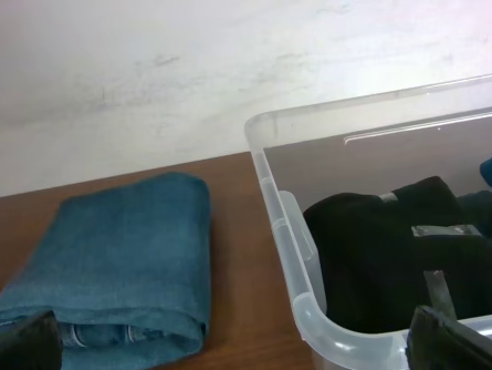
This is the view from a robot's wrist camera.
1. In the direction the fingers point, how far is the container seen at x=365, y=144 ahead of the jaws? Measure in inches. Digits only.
11.3
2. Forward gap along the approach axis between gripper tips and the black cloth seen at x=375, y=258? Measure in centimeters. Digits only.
13.5
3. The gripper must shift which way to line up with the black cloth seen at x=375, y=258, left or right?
right
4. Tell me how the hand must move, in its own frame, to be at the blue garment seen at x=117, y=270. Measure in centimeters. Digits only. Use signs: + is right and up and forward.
[-10.6, -12.4, +18.8]
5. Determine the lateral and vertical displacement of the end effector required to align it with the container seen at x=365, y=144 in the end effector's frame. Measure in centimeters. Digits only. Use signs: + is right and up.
[+13.2, -3.9]
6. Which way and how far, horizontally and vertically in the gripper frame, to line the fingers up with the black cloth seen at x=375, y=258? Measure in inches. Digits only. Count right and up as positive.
[+3.8, -2.9]
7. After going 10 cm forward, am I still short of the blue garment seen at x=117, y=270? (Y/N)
Y
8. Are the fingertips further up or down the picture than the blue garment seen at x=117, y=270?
down
